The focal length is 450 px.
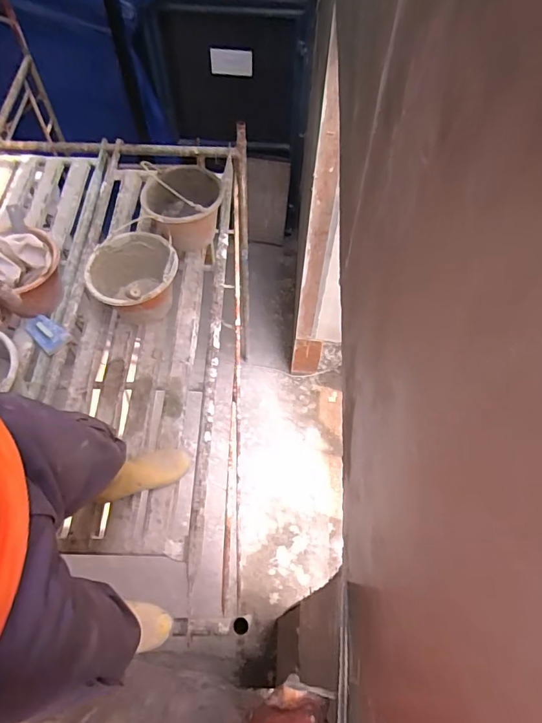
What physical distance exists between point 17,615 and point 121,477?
0.706 m

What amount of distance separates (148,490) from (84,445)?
504 mm

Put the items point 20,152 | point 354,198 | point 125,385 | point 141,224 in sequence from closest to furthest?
point 354,198 → point 125,385 → point 141,224 → point 20,152

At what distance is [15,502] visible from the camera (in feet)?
1.596

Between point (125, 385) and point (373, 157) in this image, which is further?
point (125, 385)

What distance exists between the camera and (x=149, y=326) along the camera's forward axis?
4.870ft

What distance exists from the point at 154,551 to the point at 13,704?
2.347 ft

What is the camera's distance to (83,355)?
1469 millimetres

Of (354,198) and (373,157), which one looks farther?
(354,198)

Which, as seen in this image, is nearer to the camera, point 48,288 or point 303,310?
point 48,288

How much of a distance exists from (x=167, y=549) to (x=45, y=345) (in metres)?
0.782

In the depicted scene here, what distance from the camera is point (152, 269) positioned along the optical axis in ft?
5.174

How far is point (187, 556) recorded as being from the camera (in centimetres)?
117.0

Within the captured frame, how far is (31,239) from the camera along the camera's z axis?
1.334 metres

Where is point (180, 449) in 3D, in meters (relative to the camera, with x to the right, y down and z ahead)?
(-0.260, 0.252, 1.296)

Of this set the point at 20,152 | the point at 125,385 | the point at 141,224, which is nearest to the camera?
the point at 125,385

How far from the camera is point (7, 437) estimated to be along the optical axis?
1.692 ft

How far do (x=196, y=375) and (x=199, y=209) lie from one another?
0.574 meters

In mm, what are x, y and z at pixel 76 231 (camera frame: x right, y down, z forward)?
(-764, -512, 1770)

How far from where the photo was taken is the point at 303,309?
2775 mm

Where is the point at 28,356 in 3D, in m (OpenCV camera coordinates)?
(-0.787, -0.018, 1.463)

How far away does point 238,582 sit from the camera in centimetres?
268.3

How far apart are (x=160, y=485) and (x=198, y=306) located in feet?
2.069
